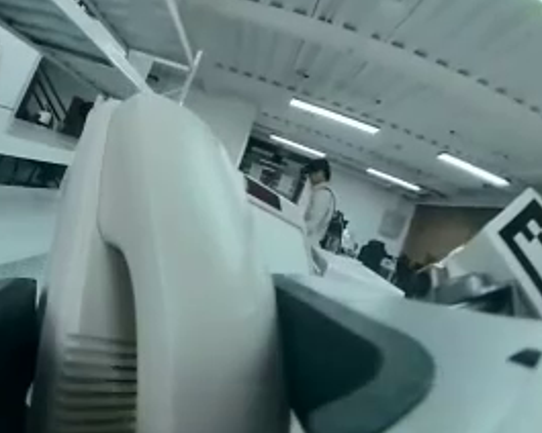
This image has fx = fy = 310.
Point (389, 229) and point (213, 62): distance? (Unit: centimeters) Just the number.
483.3
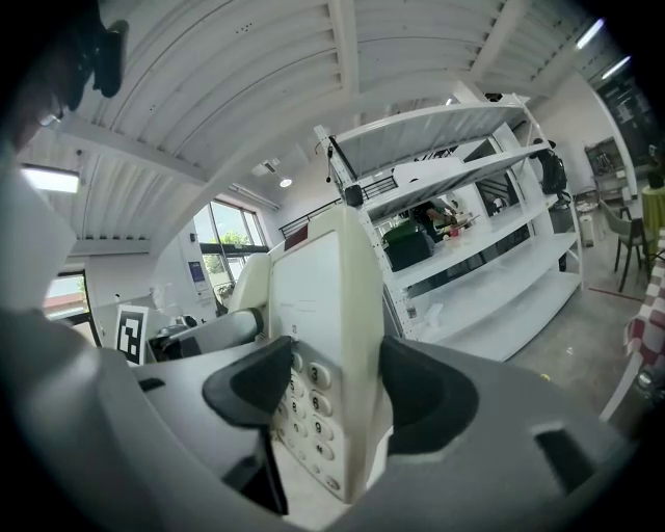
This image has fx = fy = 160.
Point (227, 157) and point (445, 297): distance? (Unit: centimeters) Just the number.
257.9
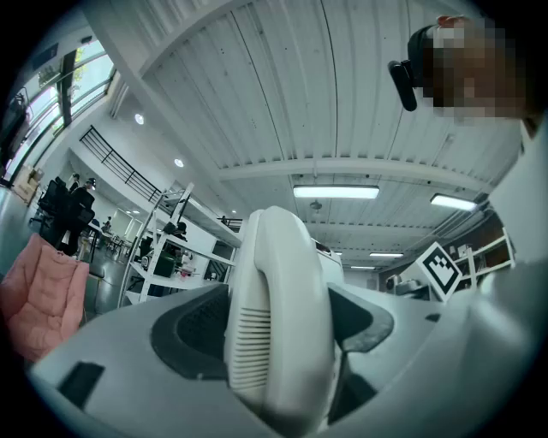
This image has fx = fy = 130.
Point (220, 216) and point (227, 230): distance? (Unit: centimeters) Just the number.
583.7
